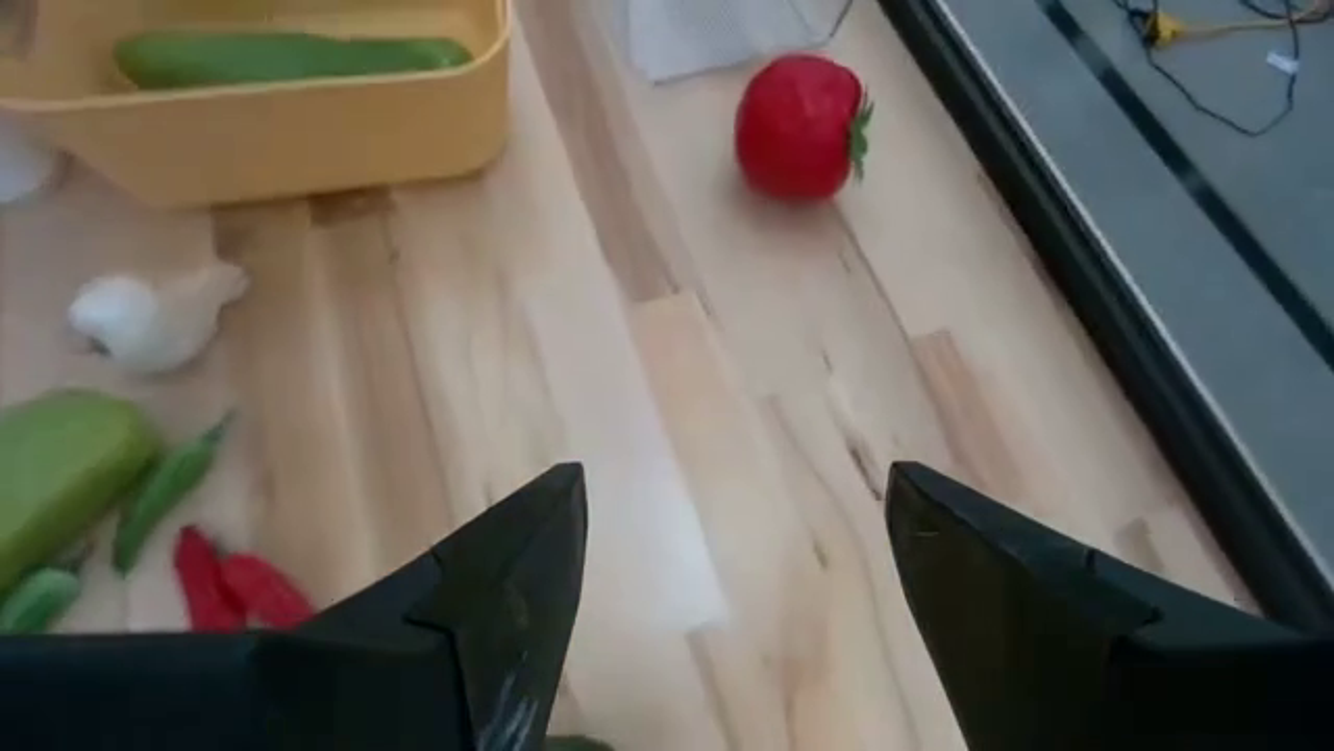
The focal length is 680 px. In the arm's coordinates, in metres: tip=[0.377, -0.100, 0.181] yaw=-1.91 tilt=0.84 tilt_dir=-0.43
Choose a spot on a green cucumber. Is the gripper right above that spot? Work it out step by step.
Green cucumber: at (292, 59)
Where the gripper would land: (663, 632)
Gap right in the picture ≈ -0.187 m
Gap up in the picture ≈ 0.252 m
Picture right, in the arm's axes = (cos(yaw), sin(yaw)) = (cos(-1.91), sin(-1.91)) = (-0.333, -0.943)
Picture up, in the arm's axes = (-sin(yaw), cos(yaw)) = (0.943, -0.333)
Move = gap right · picture right + gap up · picture up = -0.187 · (-0.333, -0.943) + 0.252 · (0.943, -0.333) = (0.300, 0.092) m
New position = tip + move = (0.377, -0.100) + (0.300, 0.092) = (0.677, -0.008) m
Distance to move = √(0.300² + 0.092²) = 0.314 m
Lined up (within 0.02 m)? 0.314 ≥ 0.02, so no
